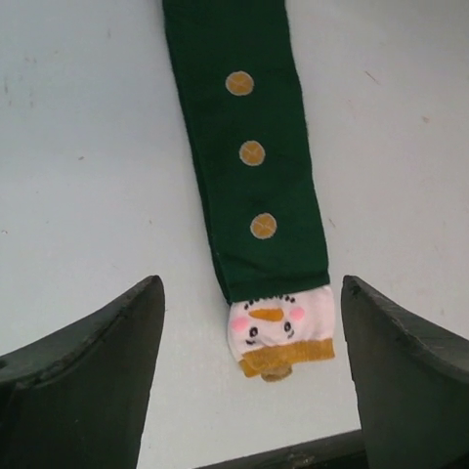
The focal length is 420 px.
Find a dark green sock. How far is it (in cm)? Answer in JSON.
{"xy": [229, 44], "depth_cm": 26.5}
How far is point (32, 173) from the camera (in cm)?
24.3
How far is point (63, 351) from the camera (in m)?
0.08
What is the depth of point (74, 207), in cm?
25.2
